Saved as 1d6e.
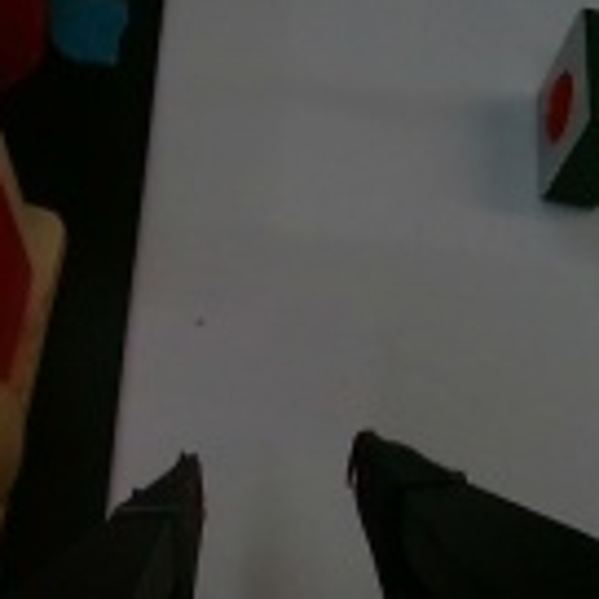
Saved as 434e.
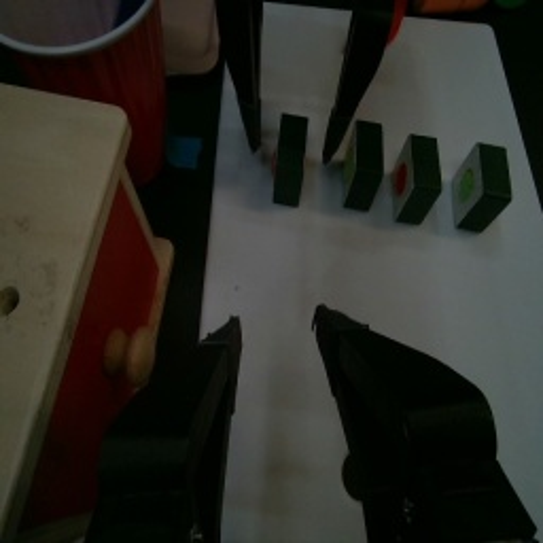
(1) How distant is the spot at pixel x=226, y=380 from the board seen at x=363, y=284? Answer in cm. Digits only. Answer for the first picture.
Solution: 5.1
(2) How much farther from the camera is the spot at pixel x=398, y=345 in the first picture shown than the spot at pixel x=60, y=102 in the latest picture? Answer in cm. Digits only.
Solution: 7.8
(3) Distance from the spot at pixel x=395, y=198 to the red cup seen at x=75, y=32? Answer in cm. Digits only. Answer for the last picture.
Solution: 24.0
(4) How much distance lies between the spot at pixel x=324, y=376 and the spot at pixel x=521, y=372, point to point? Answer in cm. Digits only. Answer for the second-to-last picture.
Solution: 6.4
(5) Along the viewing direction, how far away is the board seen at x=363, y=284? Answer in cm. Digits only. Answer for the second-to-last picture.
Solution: 22.4
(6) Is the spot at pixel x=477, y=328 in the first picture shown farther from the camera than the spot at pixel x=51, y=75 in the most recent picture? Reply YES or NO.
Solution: YES.
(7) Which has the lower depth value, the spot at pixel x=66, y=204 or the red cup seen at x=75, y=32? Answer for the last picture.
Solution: spot at pixel x=66, y=204
